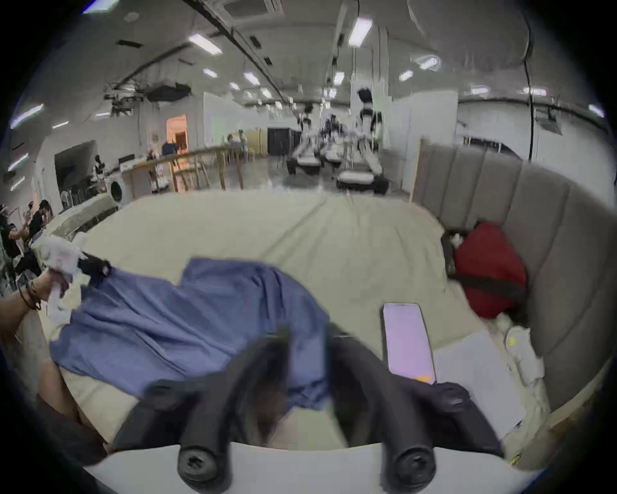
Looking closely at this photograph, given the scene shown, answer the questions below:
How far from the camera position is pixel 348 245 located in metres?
0.475

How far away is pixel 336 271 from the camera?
385mm

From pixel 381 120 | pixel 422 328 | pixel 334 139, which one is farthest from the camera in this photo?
pixel 334 139

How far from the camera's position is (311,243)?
482 mm

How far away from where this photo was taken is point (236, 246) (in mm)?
461

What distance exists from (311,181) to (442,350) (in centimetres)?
322.3

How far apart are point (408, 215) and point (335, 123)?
5.703ft

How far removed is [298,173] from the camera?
3507 millimetres

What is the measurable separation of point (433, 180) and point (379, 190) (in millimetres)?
1608

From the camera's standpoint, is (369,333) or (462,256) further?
(462,256)

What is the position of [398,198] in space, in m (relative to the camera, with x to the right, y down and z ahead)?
(1.363, -0.738, 2.474)

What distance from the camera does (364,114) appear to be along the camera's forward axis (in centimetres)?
171.8

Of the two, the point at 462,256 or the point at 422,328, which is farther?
the point at 462,256

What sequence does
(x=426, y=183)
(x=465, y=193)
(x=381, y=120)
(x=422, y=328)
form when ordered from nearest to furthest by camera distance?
(x=422, y=328)
(x=465, y=193)
(x=426, y=183)
(x=381, y=120)

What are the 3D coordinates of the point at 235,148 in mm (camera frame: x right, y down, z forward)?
(-907, -1214, 1923)

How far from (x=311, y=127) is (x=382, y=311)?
366.4 cm

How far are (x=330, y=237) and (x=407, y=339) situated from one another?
1.105 ft

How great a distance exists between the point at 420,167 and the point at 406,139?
7.763 ft

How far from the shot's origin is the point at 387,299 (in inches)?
12.37

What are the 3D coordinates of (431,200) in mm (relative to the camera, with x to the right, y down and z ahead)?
(542, -204, 668)

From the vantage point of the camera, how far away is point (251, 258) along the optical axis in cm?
41.7

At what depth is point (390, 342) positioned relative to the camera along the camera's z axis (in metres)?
0.235
